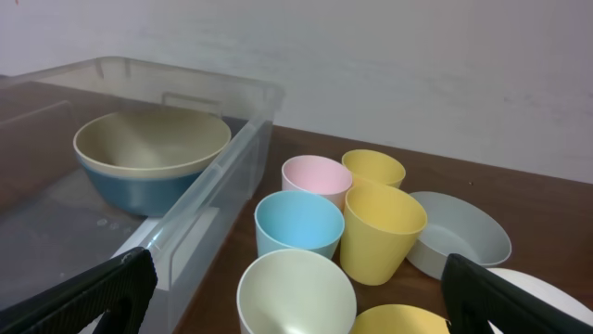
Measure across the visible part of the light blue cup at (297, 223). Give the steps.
Real span ≈ 7.7 cm
Endpoints: (255, 222), (344, 226)
Span in pixels = √((344 − 255)² + (226 − 222)²) = 89 px
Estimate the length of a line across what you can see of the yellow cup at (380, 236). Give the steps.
Real span ≈ 6.8 cm
Endpoints: (344, 213), (407, 254)
Span in pixels = √((407 − 344)² + (254 − 213)²) = 75 px
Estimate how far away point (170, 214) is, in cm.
16.5
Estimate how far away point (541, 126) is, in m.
0.536
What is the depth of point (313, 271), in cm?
22.4
